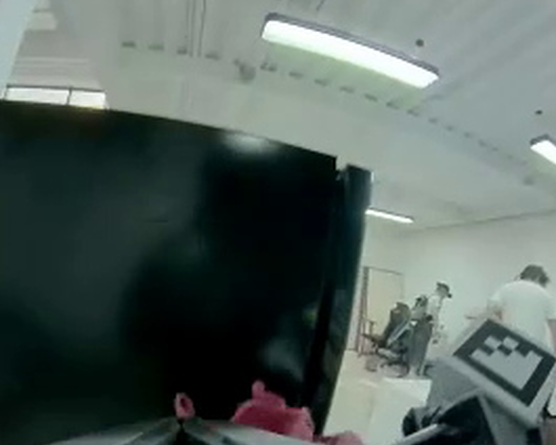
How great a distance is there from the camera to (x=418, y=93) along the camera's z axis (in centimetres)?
288.6

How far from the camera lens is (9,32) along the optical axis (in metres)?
0.791

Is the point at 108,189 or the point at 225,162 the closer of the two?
the point at 108,189

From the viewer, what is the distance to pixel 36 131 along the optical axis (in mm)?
179

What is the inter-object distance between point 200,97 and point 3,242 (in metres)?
3.455

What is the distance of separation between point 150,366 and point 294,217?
0.508 ft

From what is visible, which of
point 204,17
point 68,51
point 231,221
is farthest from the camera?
point 68,51

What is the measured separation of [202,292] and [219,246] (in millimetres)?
35

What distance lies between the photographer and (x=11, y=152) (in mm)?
171

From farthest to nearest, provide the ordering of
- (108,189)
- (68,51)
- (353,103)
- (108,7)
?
(68,51) → (353,103) → (108,7) → (108,189)

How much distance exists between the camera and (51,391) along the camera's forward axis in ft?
0.560

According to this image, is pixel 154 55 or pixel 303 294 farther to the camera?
pixel 154 55

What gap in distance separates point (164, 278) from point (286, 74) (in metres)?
2.936

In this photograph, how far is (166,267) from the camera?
20.9 cm

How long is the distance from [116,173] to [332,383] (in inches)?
9.39

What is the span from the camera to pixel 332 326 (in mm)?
254

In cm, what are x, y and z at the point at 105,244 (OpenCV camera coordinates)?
(-11.5, 1.3, 19.4)

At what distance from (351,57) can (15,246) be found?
88.97 inches

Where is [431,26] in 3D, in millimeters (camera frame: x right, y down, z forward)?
(1119, -1341, 2094)

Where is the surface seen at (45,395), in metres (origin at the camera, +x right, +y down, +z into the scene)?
(-0.165, 0.129, 0.169)

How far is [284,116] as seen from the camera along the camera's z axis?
358.2 centimetres

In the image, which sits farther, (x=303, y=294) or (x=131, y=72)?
(x=131, y=72)

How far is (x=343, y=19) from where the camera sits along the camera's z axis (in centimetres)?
215.2
